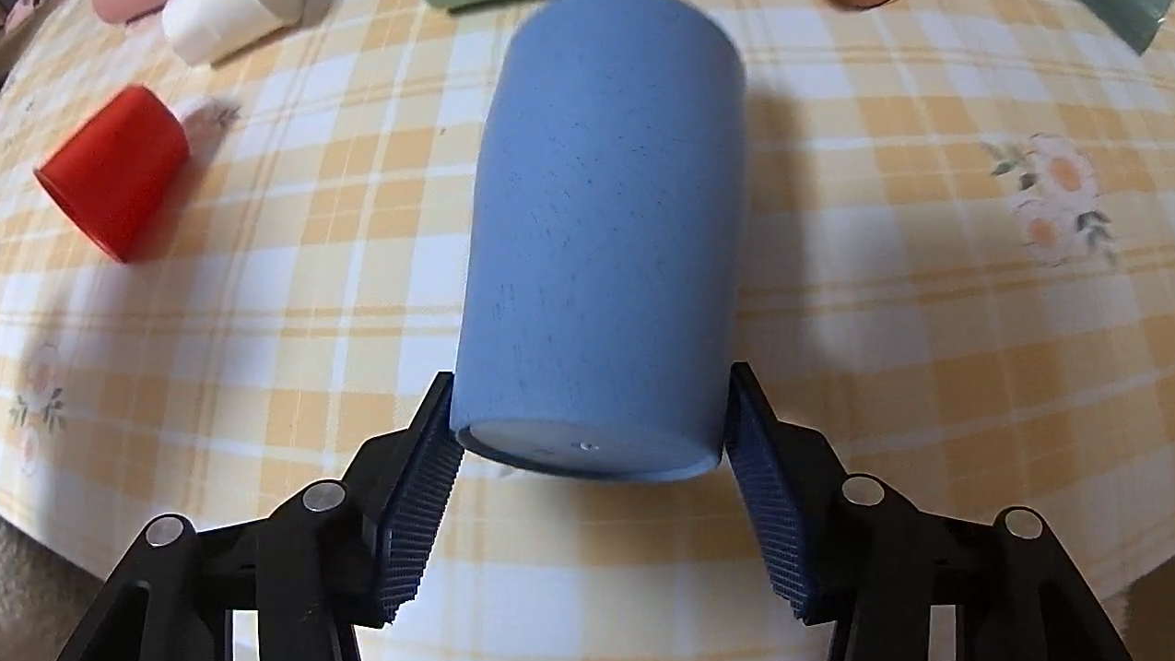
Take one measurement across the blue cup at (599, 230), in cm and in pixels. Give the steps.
Actual size ≈ 5.4 cm
Edges: (473, 217), (739, 246)
Apparent size = √((739 - 473)² + (246 - 217)²) = 268 px
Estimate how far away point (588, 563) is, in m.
0.132
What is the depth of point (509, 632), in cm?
12.5
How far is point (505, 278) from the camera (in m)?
0.103
